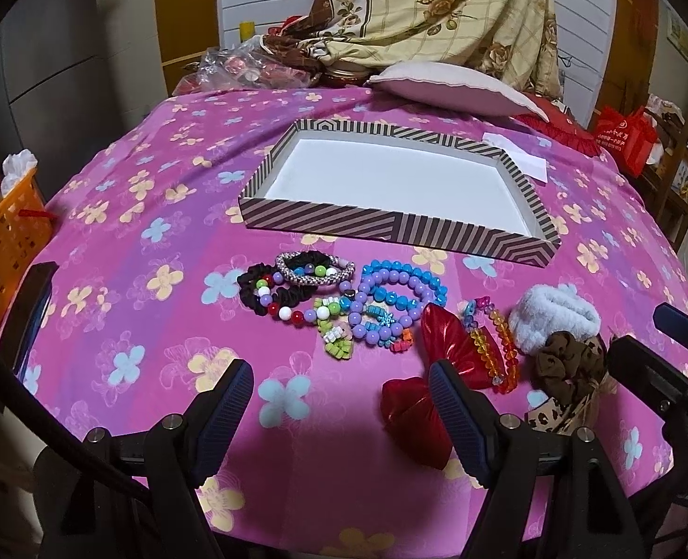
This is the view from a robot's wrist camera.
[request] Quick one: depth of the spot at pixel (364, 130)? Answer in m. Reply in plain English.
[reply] The depth at the spot at pixel (364, 130) is 0.397m.
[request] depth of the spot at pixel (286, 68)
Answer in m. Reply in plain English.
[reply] In this image, the depth of the spot at pixel (286, 68) is roughly 0.738m.
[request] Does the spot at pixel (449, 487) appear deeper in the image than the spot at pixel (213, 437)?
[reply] yep
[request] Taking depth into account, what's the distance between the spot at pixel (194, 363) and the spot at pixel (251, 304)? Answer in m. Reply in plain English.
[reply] The real-world distance between the spot at pixel (194, 363) and the spot at pixel (251, 304) is approximately 0.064m.
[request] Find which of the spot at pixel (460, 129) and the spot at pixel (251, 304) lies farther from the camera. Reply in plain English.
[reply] In this photo, of the spot at pixel (460, 129) and the spot at pixel (251, 304), the more distant one is the spot at pixel (460, 129).
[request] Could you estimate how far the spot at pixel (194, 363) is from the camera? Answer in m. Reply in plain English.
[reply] The spot at pixel (194, 363) has a depth from the camera of 0.188m.
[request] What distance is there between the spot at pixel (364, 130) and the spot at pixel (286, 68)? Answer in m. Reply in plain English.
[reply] Straight-line distance, the spot at pixel (364, 130) to the spot at pixel (286, 68): 0.609m.
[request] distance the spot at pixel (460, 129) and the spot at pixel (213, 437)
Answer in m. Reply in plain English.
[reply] As the crow flies, the spot at pixel (460, 129) to the spot at pixel (213, 437) is 0.645m.
